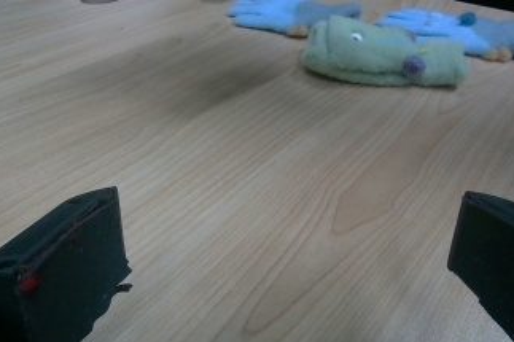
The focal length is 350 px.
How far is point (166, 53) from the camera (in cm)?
28.9
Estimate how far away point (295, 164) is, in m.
0.187
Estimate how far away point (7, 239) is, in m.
0.150
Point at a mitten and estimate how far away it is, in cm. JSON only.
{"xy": [385, 54], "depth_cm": 23.8}
